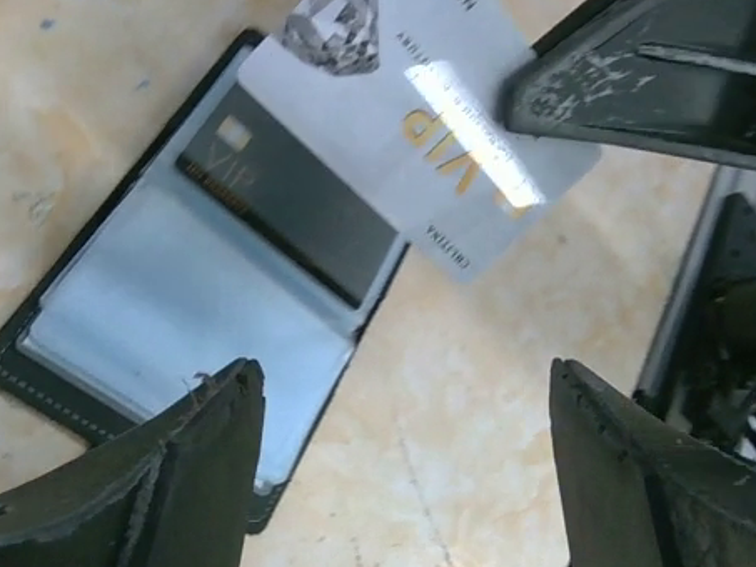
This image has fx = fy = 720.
Prompt: How far must you still advance to be level with the pale credit card @ x=384, y=64?
A: 28 mm B: 59 mm C: 127 mm D: 270 mm
Response: B

Prompt: Which side of the fingers is the pale credit card @ x=384, y=64 on, and how far over? In mm, please.
Response: left by 5 mm

